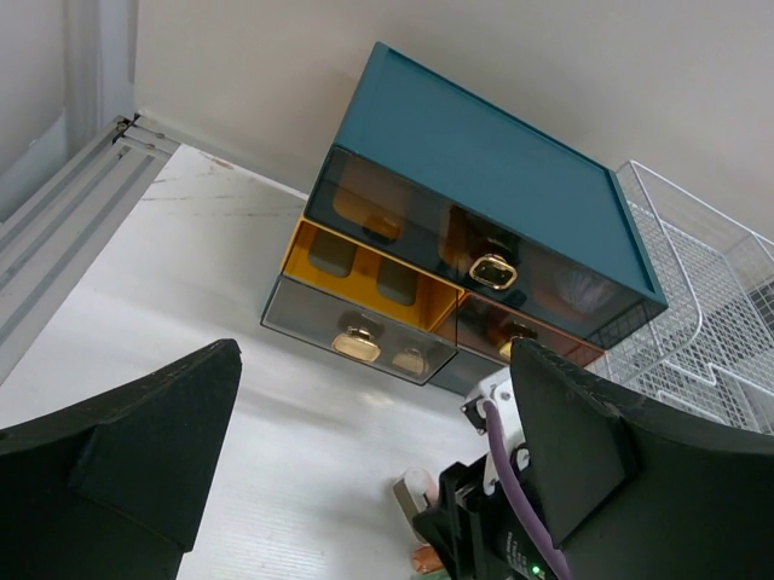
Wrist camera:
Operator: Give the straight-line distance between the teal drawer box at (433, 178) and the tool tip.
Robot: About 26.1 centimeters
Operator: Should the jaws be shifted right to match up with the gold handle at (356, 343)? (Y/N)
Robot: N
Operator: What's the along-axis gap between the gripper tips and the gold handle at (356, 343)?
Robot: About 13.0 centimeters
